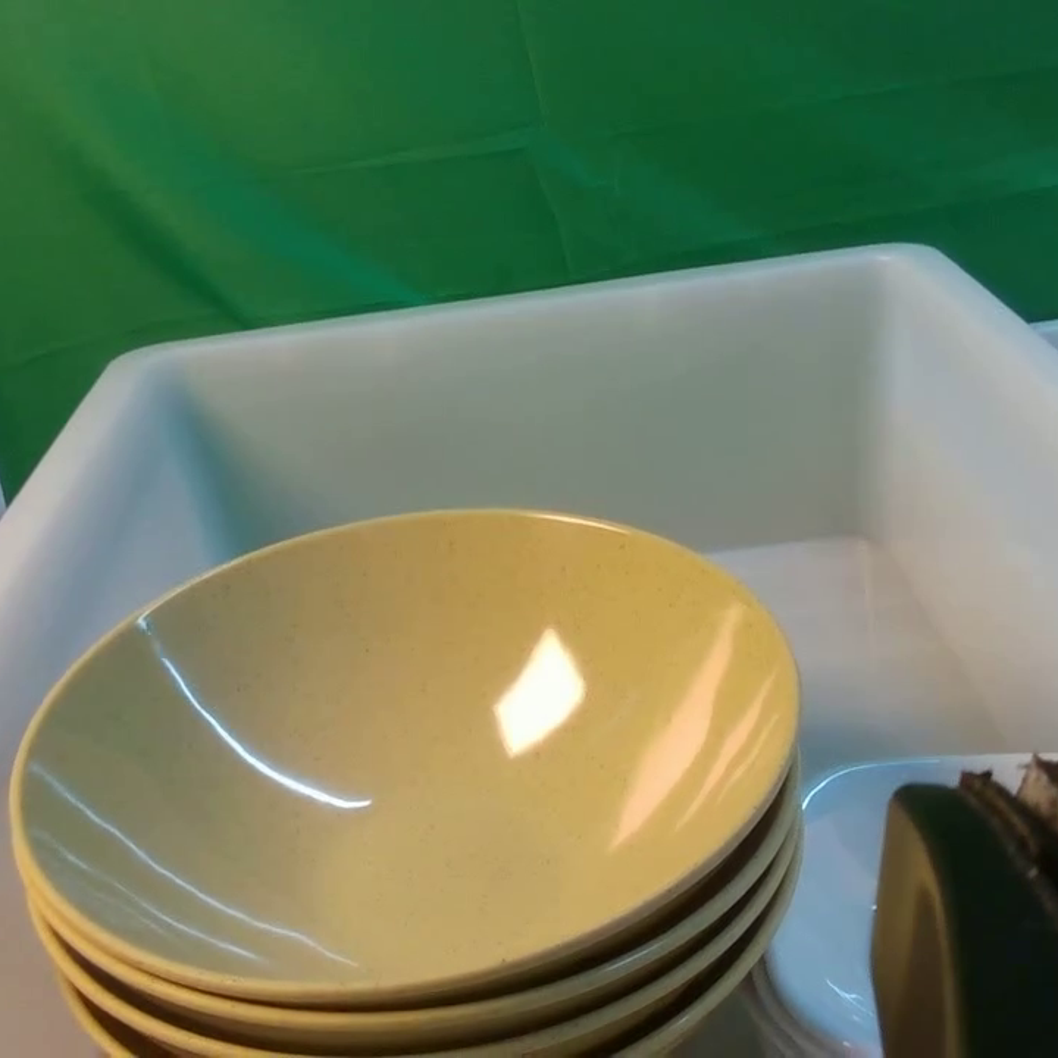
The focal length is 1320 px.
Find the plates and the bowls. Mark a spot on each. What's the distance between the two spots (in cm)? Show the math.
Plates: at (841, 866), depth ≈ 40.6 cm
Bowls: at (401, 733), depth ≈ 42.4 cm
Offset in the image plane ≈ 14.1 cm
Depth offset = 42.4 - 40.6 = 1.8 cm
Total distance = sqrt(offset in the image plane^2 + depth offset^2) = sqrt(14.1^2 + 1.8^2) = 14.2 cm
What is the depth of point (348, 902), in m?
0.383
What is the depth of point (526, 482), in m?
0.672
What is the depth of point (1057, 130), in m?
0.648
